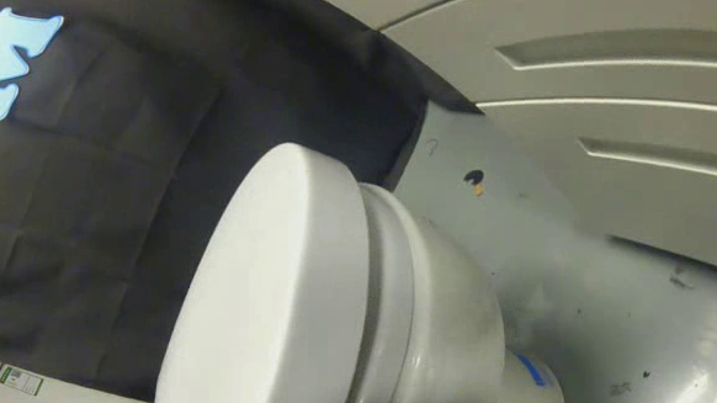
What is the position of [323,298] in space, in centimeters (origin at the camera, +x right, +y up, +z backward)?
(-1.6, -4.9, -17.3)

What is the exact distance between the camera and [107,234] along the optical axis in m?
0.932

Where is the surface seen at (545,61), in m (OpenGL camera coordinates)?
(0.128, 0.121, -0.248)

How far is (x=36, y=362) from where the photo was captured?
0.809 metres

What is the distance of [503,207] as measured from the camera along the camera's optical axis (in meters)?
0.739

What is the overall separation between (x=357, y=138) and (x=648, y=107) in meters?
0.993

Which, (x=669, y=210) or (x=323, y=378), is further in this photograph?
(x=669, y=210)

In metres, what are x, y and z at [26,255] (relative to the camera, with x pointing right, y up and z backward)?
(-0.913, -0.102, -0.836)

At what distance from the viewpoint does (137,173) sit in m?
0.961

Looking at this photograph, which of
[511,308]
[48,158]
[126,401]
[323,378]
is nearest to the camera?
[323,378]

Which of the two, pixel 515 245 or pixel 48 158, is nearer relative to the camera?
pixel 515 245

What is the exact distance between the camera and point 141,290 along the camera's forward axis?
0.966 meters

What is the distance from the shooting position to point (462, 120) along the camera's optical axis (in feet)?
3.320

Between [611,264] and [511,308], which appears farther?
[511,308]

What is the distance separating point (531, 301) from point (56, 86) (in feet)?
4.210

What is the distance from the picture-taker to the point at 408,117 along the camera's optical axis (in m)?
1.247

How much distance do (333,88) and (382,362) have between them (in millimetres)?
1082

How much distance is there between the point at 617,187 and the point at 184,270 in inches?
39.85

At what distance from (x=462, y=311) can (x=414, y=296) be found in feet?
0.117

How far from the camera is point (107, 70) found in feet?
3.009

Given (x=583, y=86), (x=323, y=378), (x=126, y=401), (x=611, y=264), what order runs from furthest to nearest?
1. (x=611, y=264)
2. (x=126, y=401)
3. (x=583, y=86)
4. (x=323, y=378)

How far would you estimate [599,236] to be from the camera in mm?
558

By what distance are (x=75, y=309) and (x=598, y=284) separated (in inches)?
48.01
